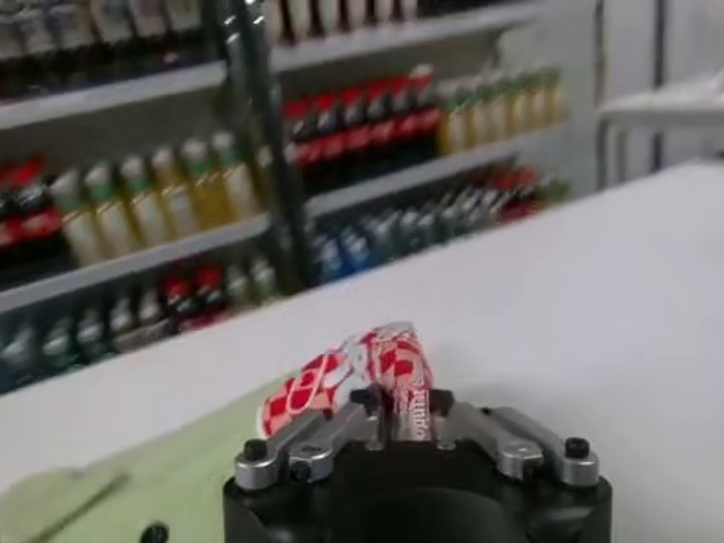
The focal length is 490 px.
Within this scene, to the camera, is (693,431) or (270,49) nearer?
(693,431)

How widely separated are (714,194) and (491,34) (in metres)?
1.292

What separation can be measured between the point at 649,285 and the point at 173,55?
3.578 feet

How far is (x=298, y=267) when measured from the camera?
3.954ft

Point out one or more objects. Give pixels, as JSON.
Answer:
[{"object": "patch fabric", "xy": [342, 377]}]

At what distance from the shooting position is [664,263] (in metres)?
0.476

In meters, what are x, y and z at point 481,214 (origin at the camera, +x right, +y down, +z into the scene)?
(0.358, -0.169, 1.443)

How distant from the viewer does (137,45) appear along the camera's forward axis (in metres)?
1.078

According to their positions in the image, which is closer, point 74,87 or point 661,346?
point 661,346

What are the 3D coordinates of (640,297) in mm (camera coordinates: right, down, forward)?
(252, 23, 429)

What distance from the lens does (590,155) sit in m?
1.599

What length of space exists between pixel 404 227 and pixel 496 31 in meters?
0.845

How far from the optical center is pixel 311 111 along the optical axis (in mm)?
1246

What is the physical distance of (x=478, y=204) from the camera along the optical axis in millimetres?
1461

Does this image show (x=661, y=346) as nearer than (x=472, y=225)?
Yes

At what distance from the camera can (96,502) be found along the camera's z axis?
31.5cm

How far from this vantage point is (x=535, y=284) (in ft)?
1.587

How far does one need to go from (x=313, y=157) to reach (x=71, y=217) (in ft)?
1.867
